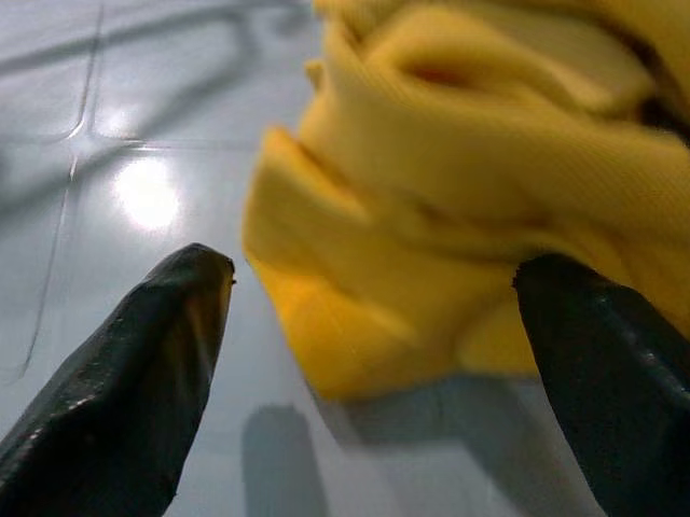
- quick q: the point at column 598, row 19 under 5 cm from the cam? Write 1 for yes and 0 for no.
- 0
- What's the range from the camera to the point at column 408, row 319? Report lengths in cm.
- About 10.5 cm from the camera.
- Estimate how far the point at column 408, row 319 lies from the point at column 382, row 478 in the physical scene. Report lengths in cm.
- Roughly 4.4 cm.
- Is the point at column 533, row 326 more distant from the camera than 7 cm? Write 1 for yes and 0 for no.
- 1
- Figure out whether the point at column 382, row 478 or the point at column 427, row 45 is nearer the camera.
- The point at column 427, row 45 is closer to the camera.
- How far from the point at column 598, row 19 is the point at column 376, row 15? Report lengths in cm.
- Approximately 4.2 cm.
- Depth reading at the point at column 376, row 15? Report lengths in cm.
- Maybe 8.5 cm.
